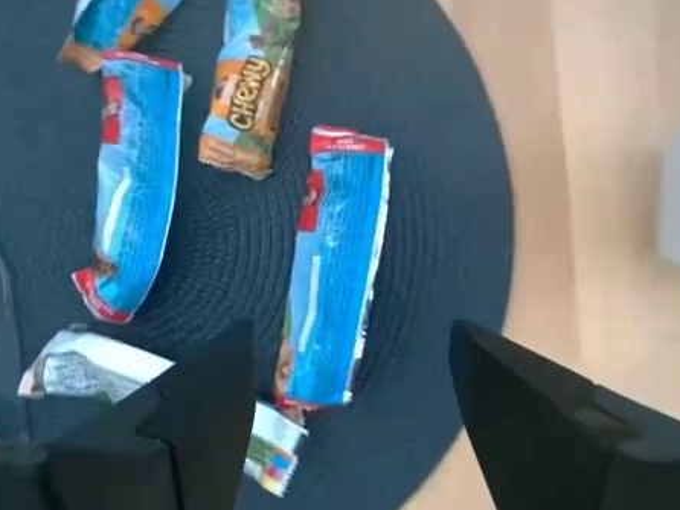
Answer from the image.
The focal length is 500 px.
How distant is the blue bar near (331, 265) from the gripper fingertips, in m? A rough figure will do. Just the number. 0.11
